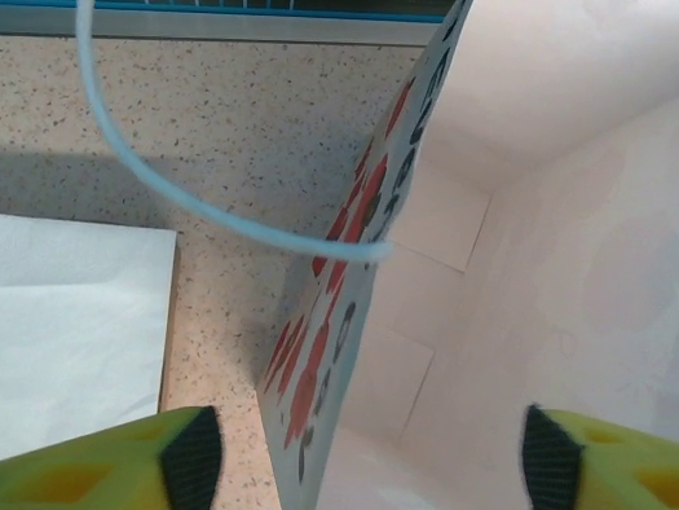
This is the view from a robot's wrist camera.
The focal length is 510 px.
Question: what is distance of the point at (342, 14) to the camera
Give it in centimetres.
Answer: 41.1 cm

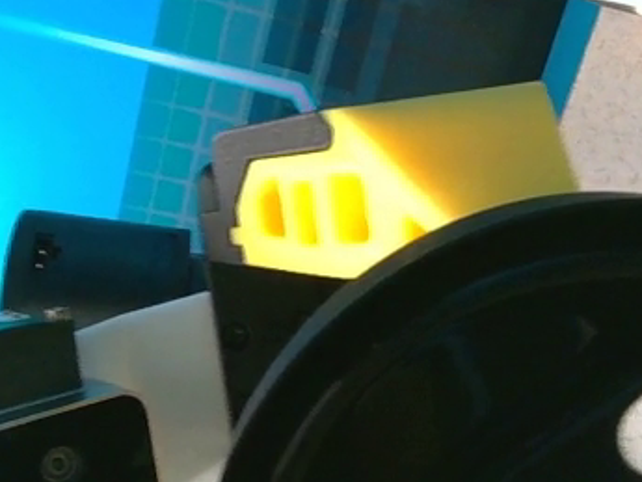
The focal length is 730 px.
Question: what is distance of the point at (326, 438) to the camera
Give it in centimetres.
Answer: 8.1 cm

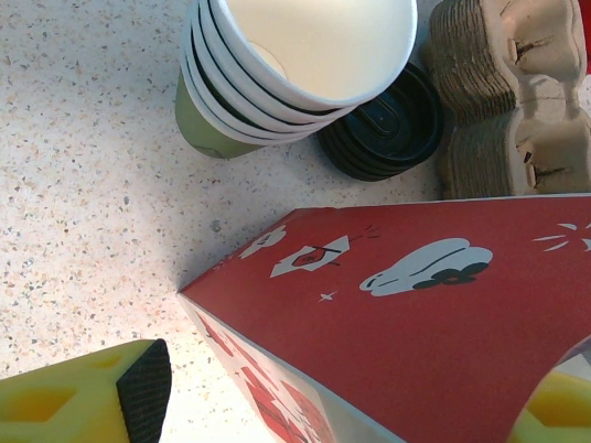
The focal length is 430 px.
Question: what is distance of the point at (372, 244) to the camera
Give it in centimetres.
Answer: 17.2 cm

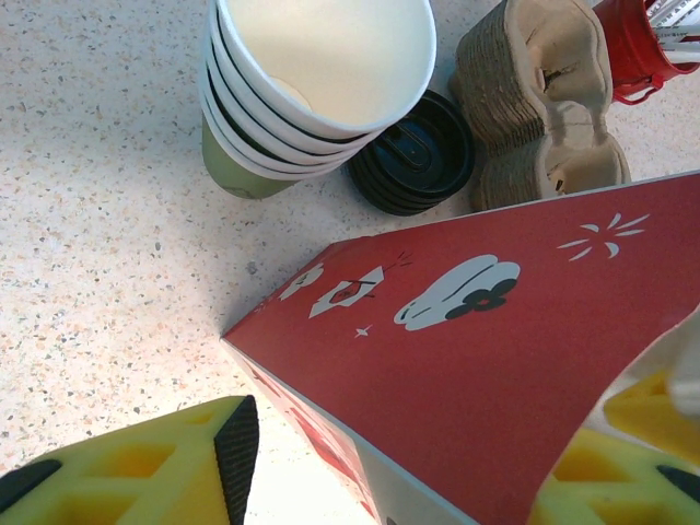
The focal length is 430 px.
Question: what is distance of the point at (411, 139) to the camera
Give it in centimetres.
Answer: 32.8 cm

